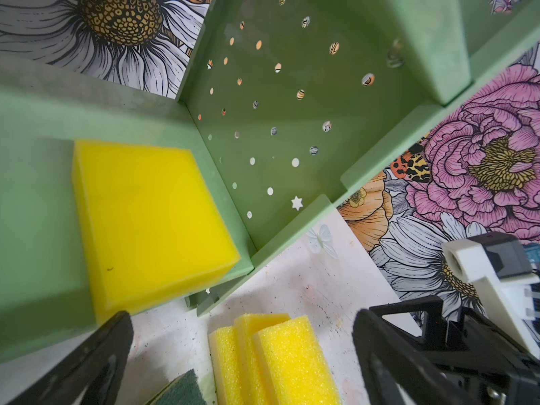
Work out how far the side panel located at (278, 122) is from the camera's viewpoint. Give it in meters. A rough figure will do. around 0.17 meters
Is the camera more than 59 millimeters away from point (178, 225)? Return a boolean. true
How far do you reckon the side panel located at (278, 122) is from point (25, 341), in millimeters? around 172 millimeters
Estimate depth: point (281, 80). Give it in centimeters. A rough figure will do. around 17 centimeters
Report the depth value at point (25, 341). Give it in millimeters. around 80 millimeters
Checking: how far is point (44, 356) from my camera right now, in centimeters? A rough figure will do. around 16 centimeters
